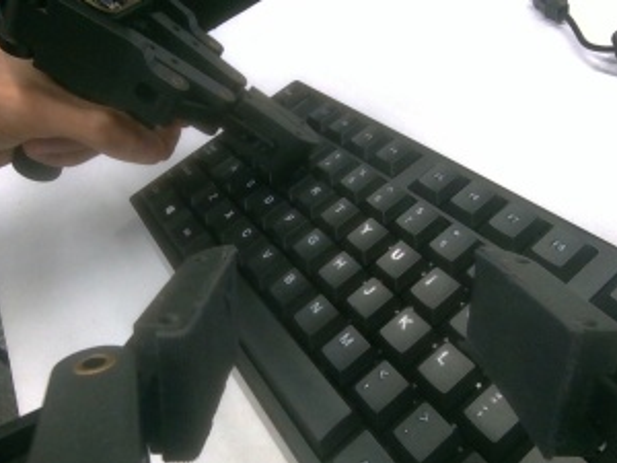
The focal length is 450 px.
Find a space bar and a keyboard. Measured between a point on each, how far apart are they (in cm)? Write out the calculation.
Space bar: at (315, 406), depth ≈ 14.9 cm
Keyboard: at (354, 237), depth ≈ 18.6 cm
Offset in the image plane ≈ 5.9 cm
Depth offset = 18.6 - 14.9 = 3.7 cm
Total distance = √(offset in the image plane² + depth offset²) = √(5.9² + 3.7²) = 7.0 cm
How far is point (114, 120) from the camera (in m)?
0.193
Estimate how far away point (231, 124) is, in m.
0.205
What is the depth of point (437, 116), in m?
0.254
